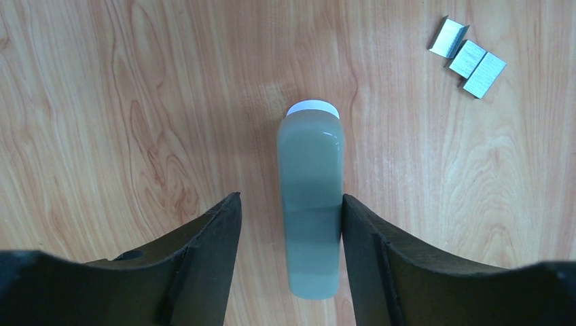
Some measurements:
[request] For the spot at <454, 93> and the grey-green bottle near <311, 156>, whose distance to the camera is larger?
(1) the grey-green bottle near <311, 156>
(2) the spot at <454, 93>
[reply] (2) the spot at <454, 93>
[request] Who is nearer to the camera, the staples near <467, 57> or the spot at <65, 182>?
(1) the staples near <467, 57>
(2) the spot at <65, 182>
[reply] (1) the staples near <467, 57>
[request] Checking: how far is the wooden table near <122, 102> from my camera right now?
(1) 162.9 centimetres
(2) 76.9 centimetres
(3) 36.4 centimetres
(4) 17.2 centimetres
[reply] (4) 17.2 centimetres
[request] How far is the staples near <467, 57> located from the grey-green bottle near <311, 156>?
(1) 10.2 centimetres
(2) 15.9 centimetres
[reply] (1) 10.2 centimetres
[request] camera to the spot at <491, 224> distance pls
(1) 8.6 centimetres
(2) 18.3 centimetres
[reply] (2) 18.3 centimetres
